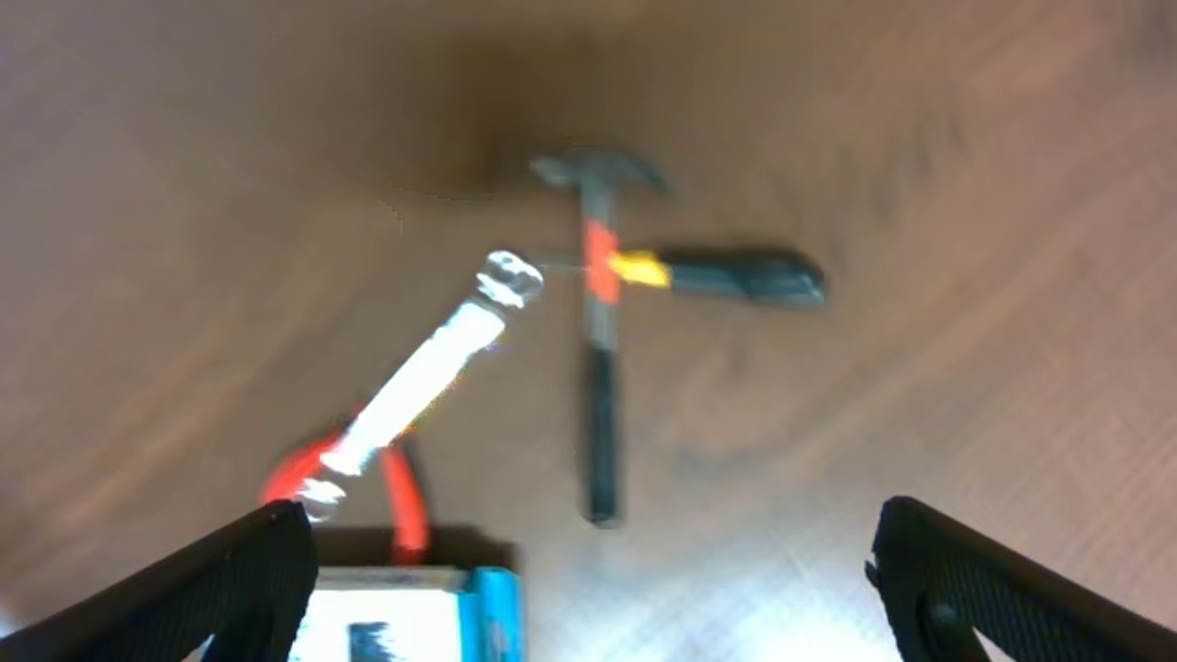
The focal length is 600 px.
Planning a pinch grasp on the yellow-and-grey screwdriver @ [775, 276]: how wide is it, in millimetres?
25 mm

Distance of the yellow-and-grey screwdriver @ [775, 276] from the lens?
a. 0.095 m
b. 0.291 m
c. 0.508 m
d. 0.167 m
b.

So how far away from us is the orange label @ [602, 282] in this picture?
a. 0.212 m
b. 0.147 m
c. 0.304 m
c.

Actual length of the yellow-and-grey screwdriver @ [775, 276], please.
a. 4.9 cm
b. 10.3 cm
b.

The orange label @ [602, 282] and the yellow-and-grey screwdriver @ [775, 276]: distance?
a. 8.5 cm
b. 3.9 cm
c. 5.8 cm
a.

